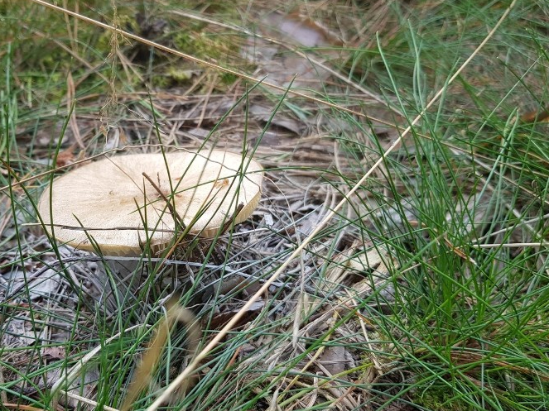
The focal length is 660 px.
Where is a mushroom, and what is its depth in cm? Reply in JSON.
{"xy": [149, 199], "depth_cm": 33.1}
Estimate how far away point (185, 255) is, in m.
0.321
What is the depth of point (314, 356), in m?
0.321
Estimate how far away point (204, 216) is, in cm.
31.1
